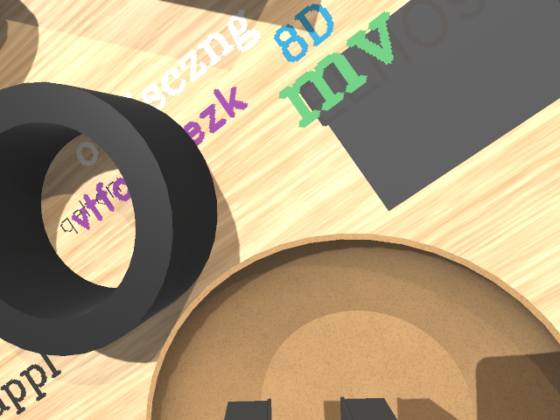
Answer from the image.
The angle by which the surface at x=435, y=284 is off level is 39°.
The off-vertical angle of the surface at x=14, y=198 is 0°.
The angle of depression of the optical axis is 76°.
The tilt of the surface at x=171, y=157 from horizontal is 90°.
